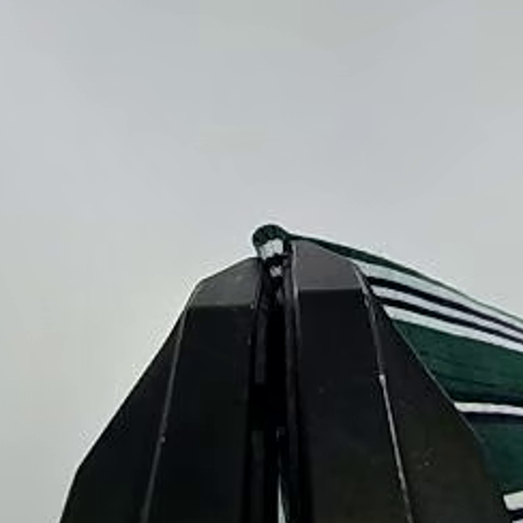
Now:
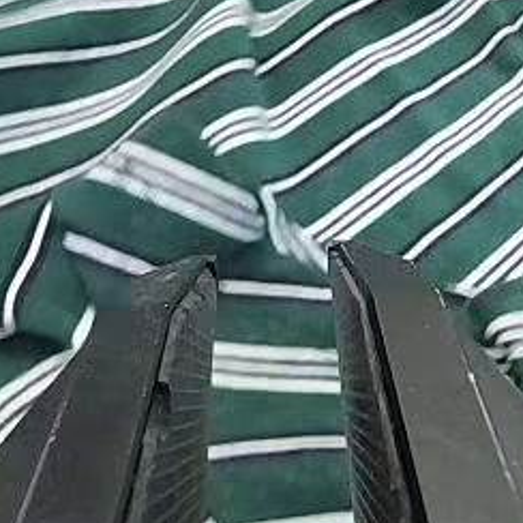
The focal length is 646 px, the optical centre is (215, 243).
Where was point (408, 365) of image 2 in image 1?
on the gripper
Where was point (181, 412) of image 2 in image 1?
on the gripper
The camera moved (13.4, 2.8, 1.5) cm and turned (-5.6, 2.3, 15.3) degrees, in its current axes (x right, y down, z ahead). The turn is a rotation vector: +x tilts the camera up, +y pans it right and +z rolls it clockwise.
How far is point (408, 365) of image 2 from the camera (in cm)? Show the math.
Same point in image 1: it moves with the camera, so can't triangulate
Depth ~ 6.7 cm
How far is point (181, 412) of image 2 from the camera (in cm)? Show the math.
Same point in image 1: it moves with the camera, so can't triangulate
Depth ~ 7.1 cm
